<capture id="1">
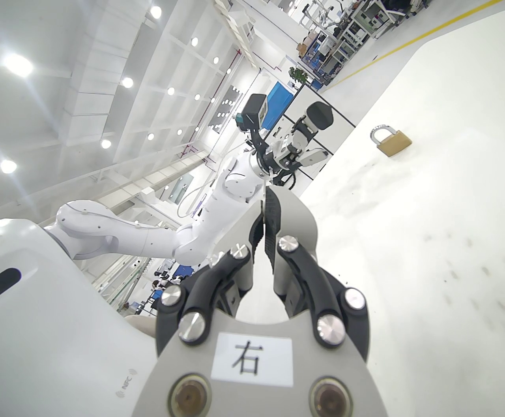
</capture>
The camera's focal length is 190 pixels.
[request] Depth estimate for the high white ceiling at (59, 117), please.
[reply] 8.6 feet.
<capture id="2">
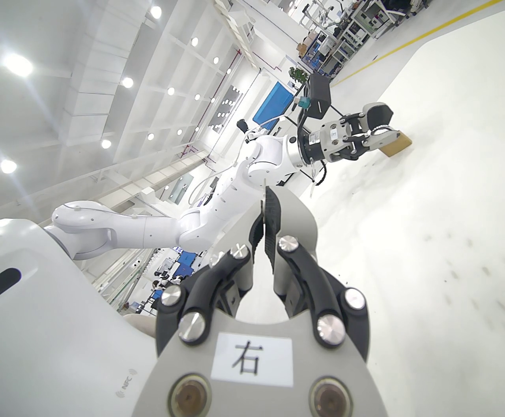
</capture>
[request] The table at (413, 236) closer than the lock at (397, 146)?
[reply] Yes.
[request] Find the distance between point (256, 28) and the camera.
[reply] 15.8 feet.
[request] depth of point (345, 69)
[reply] 17.0 feet.
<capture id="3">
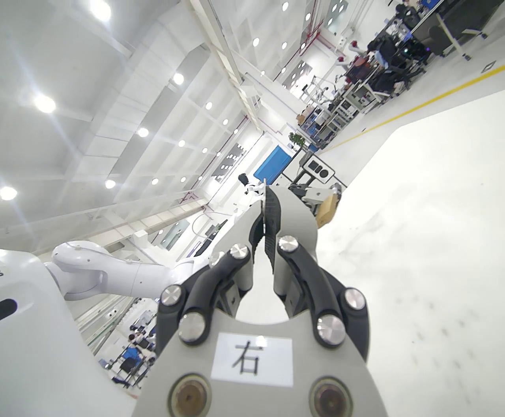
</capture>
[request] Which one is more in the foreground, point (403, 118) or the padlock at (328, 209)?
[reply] The padlock at (328, 209).
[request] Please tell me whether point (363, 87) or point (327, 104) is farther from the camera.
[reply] Point (327, 104).
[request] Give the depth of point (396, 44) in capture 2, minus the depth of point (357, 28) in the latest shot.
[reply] -7.1 feet.
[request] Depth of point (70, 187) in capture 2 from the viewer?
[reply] 11.2 feet.
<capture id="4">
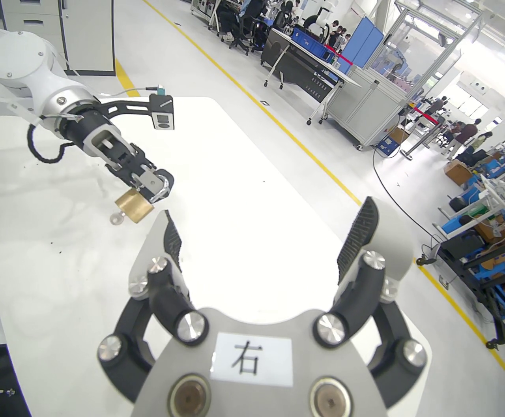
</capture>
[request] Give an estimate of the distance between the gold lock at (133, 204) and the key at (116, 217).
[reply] 0.3 feet.
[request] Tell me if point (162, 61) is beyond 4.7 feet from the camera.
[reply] Yes.
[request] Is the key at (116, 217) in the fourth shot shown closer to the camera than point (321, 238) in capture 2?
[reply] Yes.
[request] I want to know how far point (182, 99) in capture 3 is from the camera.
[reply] 13.1 feet.
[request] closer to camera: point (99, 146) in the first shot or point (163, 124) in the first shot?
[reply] Point (99, 146) in the first shot.
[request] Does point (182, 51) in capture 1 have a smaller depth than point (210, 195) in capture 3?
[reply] Yes.
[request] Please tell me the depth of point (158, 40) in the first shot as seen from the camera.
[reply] 10.9 feet.
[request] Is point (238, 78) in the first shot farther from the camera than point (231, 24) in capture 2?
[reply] Yes.
